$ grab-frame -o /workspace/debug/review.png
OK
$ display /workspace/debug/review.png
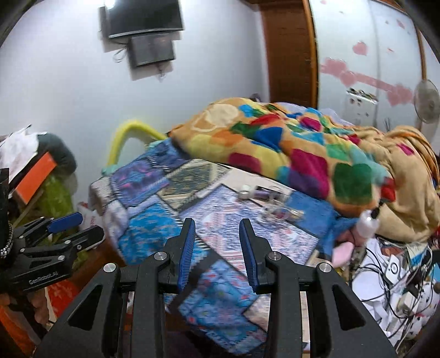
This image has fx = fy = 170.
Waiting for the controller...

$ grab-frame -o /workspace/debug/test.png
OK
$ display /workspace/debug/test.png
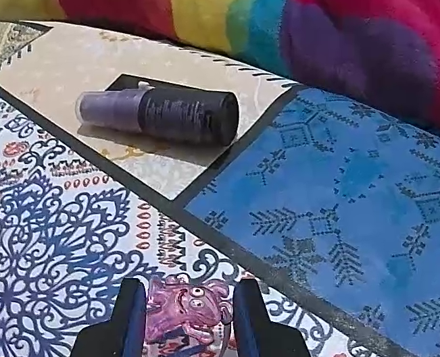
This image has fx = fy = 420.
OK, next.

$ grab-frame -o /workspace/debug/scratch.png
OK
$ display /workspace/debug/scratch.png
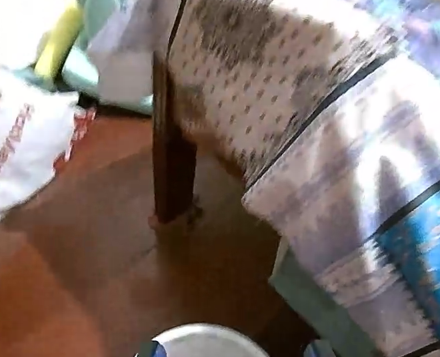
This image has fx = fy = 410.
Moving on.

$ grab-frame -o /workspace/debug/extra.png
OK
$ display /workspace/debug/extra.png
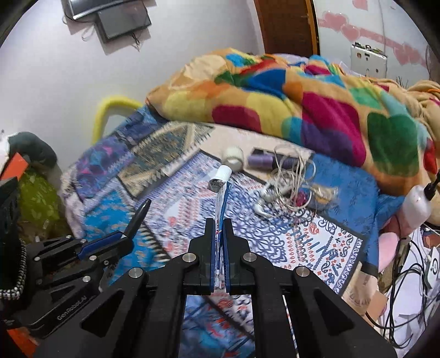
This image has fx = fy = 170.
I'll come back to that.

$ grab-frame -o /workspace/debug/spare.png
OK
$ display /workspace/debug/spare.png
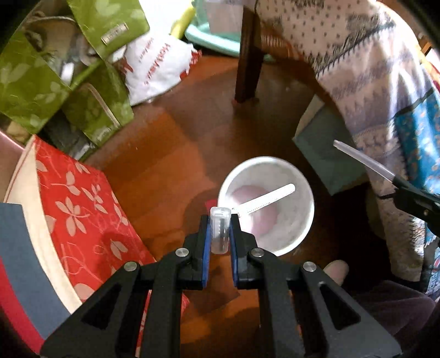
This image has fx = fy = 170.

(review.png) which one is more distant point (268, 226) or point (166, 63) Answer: point (166, 63)
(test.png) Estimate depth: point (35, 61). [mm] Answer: 287
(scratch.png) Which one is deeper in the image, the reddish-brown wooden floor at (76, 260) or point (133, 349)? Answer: reddish-brown wooden floor at (76, 260)
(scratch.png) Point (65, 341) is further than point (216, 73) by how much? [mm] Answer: 177
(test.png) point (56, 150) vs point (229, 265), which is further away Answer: point (56, 150)
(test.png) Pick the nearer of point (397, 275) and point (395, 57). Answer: point (397, 275)
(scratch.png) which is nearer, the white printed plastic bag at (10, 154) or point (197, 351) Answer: point (197, 351)
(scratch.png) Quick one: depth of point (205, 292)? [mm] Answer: 692
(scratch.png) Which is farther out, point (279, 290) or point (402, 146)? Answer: point (279, 290)
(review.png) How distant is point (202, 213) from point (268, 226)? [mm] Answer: 175
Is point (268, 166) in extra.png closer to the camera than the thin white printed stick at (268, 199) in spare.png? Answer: nope
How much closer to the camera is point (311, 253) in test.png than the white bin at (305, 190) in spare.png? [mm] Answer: 139
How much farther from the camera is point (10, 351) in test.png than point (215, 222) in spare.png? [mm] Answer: 35
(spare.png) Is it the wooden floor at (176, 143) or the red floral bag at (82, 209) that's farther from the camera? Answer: wooden floor
